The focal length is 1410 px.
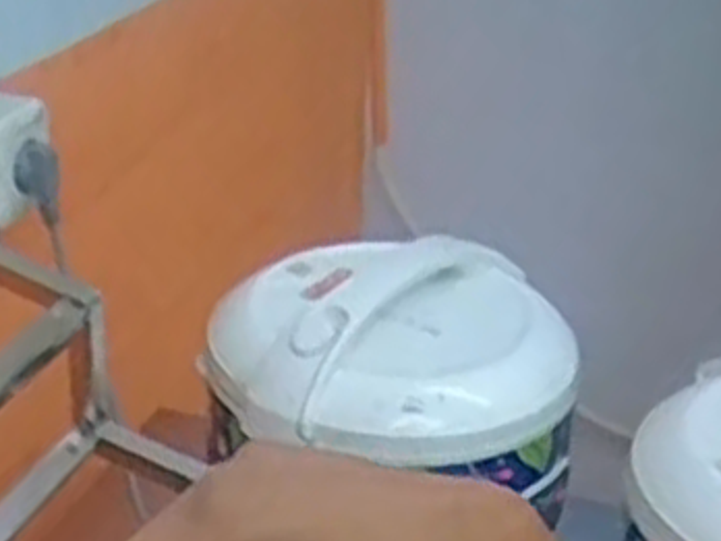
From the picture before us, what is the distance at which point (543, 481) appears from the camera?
37.25 inches

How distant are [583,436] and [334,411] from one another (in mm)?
1164

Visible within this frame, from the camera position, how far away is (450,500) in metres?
0.265

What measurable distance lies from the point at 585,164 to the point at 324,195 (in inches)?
16.14

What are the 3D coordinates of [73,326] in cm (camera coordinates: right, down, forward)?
(-15.1, 2.9, 73.6)

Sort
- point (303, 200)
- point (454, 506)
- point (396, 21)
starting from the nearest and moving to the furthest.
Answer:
point (454, 506) → point (303, 200) → point (396, 21)

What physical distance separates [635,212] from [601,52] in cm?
27.0

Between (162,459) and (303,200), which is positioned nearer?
(162,459)

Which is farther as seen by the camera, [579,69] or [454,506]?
[579,69]

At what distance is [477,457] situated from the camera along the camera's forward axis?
90.1cm

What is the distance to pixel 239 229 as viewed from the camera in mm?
1611

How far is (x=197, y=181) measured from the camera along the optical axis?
1.527 m

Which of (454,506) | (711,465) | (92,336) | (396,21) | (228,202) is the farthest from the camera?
(396,21)

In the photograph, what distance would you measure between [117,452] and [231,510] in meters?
0.532

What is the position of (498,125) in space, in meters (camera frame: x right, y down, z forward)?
(0.192, -0.202, 1.997)

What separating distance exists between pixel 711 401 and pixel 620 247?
1.219 metres

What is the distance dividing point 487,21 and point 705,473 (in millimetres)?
1188

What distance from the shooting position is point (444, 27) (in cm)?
193.4

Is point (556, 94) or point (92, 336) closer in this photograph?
point (92, 336)

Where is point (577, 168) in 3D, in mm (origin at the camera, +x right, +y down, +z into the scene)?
(304, -143, 2017)

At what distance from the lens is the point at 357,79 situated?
1.913 meters

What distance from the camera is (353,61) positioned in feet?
6.245

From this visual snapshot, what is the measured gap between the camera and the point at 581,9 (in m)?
1.868
